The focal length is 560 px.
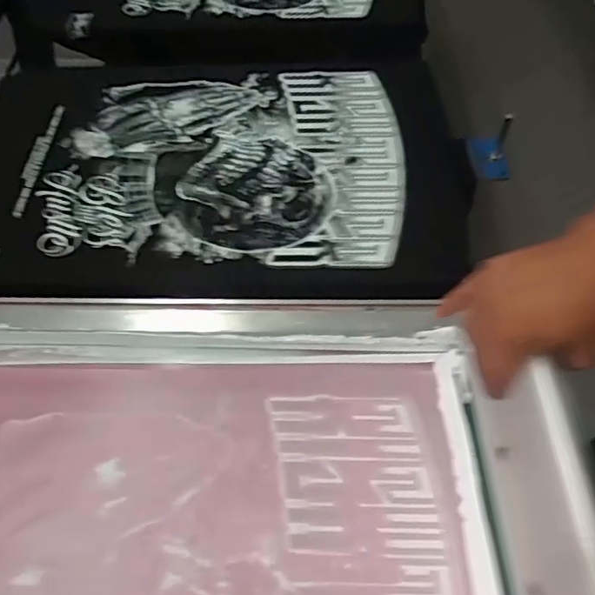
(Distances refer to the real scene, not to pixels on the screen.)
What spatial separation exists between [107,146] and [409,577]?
61.2 cm

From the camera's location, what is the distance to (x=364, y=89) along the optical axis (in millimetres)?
777

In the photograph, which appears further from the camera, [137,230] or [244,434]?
[137,230]

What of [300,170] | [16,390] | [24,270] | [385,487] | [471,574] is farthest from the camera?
[300,170]

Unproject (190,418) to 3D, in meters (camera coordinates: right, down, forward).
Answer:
(-0.097, 0.111, 0.505)

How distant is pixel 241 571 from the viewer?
0.436 meters

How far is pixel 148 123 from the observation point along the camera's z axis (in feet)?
2.471

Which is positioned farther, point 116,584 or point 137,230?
point 137,230

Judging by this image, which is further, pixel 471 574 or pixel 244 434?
pixel 244 434

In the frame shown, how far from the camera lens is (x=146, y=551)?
0.446 m

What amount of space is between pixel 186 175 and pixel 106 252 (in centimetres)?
14.4

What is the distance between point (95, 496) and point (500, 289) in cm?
36.8

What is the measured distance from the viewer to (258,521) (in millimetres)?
458

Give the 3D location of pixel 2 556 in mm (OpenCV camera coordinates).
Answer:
(-237, 208, 444)

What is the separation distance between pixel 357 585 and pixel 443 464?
0.124m

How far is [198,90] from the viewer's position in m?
0.788

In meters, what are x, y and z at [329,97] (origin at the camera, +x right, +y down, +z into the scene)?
(0.044, -0.274, 0.770)

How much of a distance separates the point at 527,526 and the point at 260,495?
0.688 feet

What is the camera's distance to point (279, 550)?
1.455 feet

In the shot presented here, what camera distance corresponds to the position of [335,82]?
2.581ft

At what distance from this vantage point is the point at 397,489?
470 mm

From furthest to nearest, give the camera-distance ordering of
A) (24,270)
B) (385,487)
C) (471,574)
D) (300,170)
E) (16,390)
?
(300,170), (24,270), (16,390), (385,487), (471,574)

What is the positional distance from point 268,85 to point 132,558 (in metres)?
0.621
